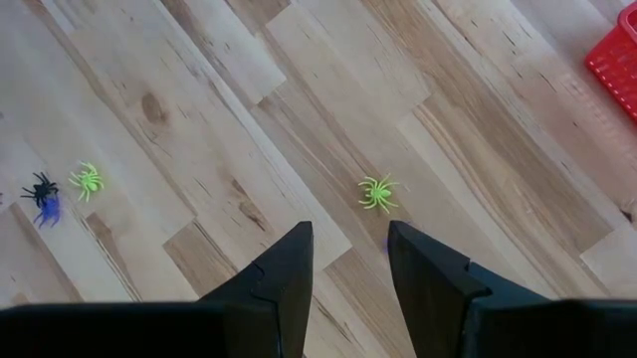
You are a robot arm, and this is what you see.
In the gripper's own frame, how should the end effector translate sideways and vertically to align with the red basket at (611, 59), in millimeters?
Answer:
right 196 and up 56
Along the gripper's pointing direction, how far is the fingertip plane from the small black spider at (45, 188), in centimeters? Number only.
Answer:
18
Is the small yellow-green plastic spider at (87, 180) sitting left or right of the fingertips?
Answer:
left
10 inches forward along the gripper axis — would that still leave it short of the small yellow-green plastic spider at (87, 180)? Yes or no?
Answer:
no
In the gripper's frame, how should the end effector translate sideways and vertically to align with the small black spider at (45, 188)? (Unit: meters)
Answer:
left 0.27 and down 0.06
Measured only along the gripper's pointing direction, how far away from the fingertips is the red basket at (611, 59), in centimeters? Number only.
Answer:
15
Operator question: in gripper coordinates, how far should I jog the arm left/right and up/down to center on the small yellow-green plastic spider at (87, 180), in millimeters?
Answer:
left 224 and down 46
